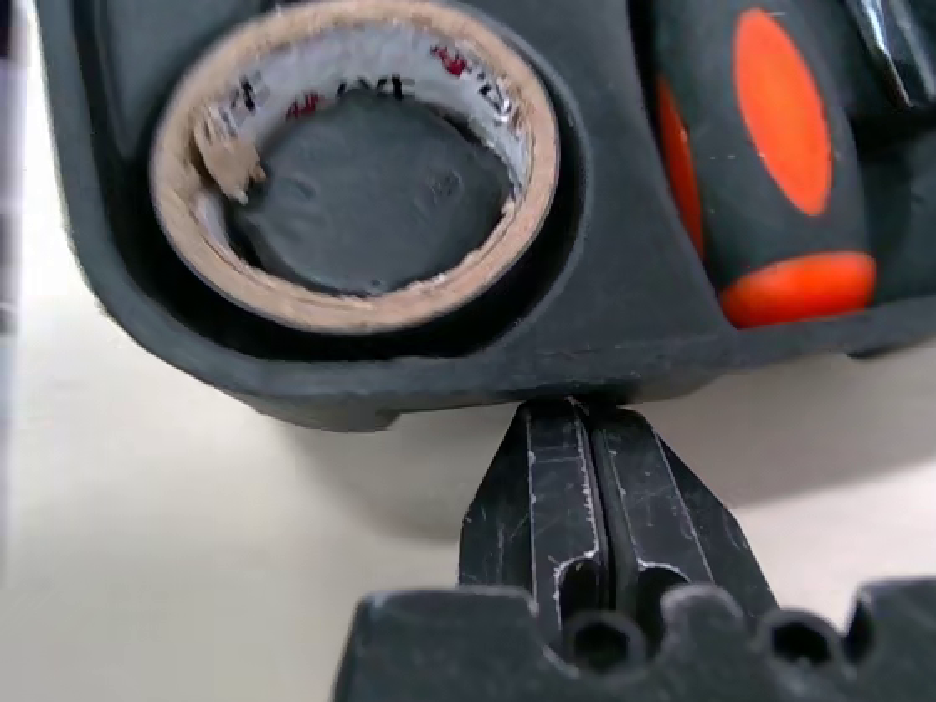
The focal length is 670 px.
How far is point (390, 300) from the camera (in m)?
0.085
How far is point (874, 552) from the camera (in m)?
0.102
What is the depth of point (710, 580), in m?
0.061
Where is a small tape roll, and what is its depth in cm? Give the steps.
Pixel: (298, 57)
Edge pixels: (151, 167), (558, 167)
Size in the image = 558 - 151 = 407 px
Actual size ≈ 5.2 cm
Distance = focal length · actual size / size in the image = 670 · 5.2 / 407 = 8.6 cm
